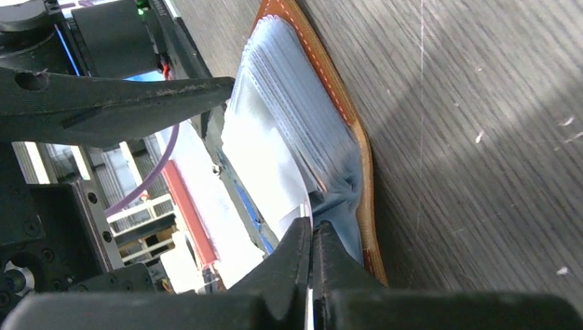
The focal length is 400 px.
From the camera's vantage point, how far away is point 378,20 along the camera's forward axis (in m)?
0.11

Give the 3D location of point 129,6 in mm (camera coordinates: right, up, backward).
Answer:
(-131, 129, -342)

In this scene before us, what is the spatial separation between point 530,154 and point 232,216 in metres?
0.35

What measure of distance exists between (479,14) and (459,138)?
3.0cm

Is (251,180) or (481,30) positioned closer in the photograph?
(481,30)

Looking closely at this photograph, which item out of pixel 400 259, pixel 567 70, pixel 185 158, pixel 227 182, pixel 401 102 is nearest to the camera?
pixel 567 70

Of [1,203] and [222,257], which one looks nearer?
[1,203]

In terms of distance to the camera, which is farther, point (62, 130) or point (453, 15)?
point (62, 130)

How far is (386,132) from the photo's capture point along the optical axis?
12.5cm

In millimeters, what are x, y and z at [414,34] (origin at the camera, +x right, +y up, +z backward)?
(31, 32, -98)

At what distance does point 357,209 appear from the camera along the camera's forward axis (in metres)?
0.14

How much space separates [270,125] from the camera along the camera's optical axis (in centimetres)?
15.1

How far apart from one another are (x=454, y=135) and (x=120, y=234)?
4.12 metres

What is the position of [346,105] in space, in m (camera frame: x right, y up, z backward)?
(0.019, 0.020, -0.135)

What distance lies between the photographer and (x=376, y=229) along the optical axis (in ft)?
0.50

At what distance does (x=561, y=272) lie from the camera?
0.274 feet

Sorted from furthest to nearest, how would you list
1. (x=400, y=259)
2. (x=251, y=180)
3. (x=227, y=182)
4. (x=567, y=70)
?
(x=227, y=182), (x=251, y=180), (x=400, y=259), (x=567, y=70)

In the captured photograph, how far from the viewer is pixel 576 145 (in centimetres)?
7.1

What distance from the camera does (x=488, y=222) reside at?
9.8 centimetres

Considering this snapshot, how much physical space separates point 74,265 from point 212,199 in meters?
0.30

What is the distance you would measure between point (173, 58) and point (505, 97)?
11.86 inches

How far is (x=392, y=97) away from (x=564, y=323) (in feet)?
0.30

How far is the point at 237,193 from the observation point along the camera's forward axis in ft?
1.11
